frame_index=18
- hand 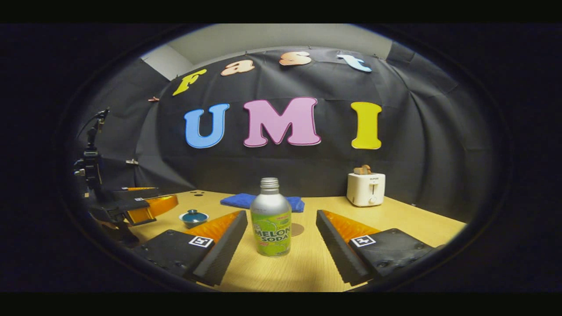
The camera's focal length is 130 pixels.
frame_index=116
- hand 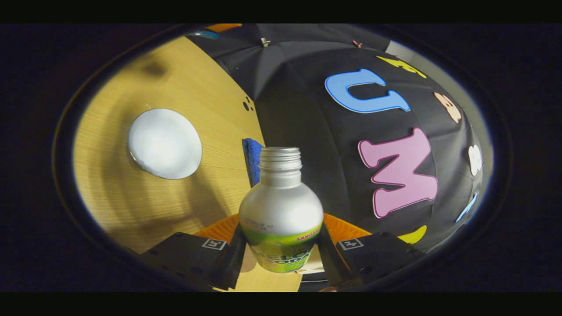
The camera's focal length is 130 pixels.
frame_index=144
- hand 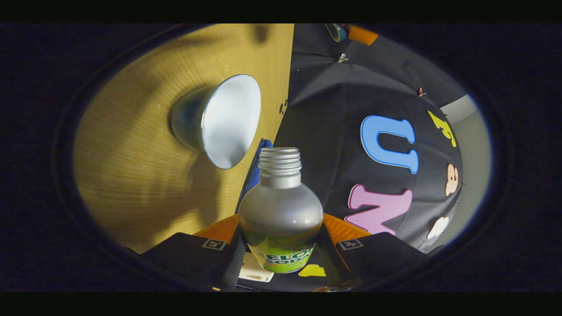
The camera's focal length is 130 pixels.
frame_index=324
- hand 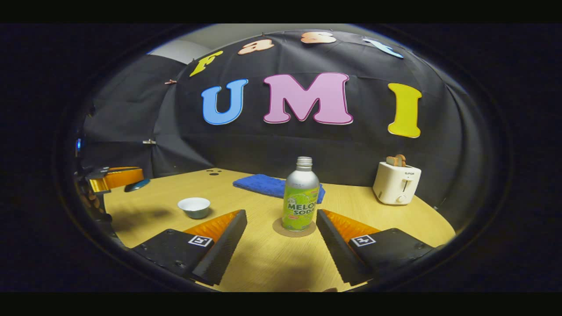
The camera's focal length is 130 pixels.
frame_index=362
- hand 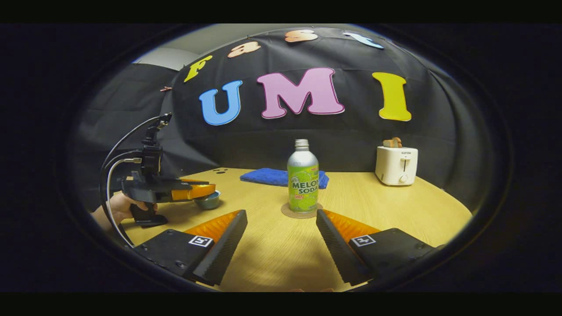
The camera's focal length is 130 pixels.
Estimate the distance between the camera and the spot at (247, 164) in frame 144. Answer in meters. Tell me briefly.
0.308 m or so.
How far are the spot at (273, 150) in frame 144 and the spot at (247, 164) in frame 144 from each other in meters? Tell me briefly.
0.227 m or so.
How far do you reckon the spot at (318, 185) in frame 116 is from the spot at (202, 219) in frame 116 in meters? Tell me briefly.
Best guess: 0.403 m.
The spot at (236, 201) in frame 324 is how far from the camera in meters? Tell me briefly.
About 0.403 m from the camera.
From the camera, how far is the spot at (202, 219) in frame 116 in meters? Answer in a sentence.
The depth is 0.141 m.
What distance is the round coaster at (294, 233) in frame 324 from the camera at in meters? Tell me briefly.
Approximately 0.256 m.
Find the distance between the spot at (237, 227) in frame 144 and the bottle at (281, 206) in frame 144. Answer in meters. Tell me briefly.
Around 0.052 m.
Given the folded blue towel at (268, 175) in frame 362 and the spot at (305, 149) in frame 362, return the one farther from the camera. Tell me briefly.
Farther: the folded blue towel at (268, 175) in frame 362
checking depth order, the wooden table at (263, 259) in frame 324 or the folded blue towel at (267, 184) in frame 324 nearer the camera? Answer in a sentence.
The closer one is the wooden table.
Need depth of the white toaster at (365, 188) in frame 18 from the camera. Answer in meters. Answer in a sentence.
The camera is 0.444 m from the white toaster at (365, 188) in frame 18.
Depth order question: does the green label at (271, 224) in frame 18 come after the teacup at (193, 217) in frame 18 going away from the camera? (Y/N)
N.
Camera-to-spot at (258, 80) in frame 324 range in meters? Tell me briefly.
Depth: 0.468 m.
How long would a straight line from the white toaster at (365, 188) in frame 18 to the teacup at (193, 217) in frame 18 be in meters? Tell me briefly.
Straight line: 0.609 m.
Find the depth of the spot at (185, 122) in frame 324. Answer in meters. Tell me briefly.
Depth: 0.566 m.
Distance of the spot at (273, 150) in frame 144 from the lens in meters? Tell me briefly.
Somewhere near 0.093 m.
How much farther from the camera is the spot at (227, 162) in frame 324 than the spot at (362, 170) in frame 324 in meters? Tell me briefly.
Roughly 0.218 m farther from the camera.
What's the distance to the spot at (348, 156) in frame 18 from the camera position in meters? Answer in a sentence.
It's 0.598 m away.
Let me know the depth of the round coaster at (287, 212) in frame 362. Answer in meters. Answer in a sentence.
I'd estimate 0.299 m.
